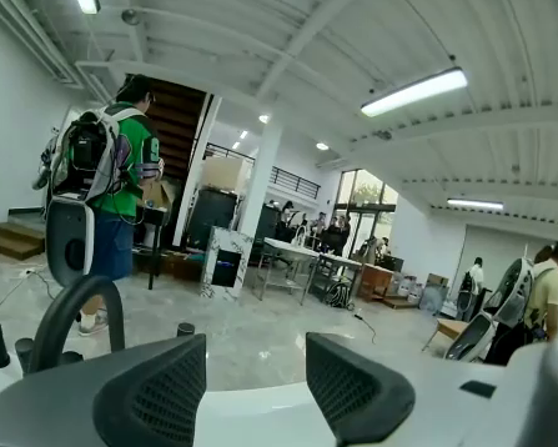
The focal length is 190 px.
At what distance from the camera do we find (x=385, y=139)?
7.750 feet

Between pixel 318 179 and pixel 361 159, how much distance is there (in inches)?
92.07

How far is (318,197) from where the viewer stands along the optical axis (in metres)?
5.909

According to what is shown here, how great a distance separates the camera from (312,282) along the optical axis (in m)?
3.384

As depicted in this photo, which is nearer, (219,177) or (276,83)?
(276,83)

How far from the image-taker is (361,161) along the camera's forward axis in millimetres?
3590

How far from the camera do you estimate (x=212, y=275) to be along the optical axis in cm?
198.6

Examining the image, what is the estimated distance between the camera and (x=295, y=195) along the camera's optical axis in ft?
18.452

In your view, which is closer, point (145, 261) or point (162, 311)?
point (162, 311)

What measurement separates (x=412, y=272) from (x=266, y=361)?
5.427 m

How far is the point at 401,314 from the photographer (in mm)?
3401

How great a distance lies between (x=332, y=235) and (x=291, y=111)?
2.975 metres

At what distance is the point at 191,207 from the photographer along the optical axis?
104.42 inches

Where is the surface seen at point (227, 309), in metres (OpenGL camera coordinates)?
(-0.551, -0.934, -1.865)

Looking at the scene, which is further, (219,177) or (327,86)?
(219,177)

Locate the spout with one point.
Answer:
(74, 306)

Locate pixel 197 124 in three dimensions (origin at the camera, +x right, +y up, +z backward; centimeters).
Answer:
(-137.8, 178.7, -297.8)

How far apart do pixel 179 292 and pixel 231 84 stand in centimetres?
283.2
